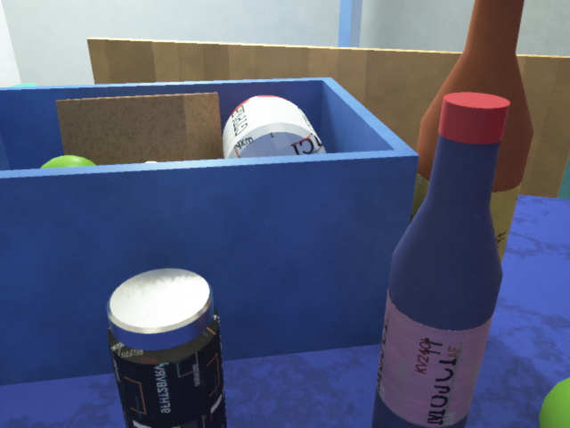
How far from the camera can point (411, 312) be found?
0.872 ft

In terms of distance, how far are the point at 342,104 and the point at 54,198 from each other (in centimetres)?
28.1

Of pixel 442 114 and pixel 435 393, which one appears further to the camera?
pixel 435 393

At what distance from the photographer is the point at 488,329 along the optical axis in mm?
272

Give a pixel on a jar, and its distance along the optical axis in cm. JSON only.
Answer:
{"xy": [167, 350], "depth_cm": 24.8}

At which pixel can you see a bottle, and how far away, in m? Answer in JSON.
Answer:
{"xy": [444, 276], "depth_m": 0.249}

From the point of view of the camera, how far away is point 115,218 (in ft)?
1.07

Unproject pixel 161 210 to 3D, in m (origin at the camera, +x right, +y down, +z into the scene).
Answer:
(-0.083, -0.002, 0.328)

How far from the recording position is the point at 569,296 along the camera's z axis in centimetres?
47.5

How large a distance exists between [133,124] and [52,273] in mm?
161

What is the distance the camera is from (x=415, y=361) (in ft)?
0.91

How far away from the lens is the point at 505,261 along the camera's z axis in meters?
0.53

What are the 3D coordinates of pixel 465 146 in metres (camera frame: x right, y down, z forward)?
(0.085, -0.032, 0.230)

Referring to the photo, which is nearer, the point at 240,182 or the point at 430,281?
the point at 430,281

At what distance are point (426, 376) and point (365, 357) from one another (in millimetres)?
128

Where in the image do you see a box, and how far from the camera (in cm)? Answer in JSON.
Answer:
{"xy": [142, 128], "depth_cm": 43.8}

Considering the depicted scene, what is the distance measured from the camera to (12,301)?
342mm

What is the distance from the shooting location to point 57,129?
0.53 m

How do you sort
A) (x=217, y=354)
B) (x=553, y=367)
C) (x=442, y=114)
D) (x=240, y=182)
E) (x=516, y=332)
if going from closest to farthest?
(x=442, y=114)
(x=217, y=354)
(x=240, y=182)
(x=553, y=367)
(x=516, y=332)

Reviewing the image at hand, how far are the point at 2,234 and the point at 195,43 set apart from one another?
827 mm
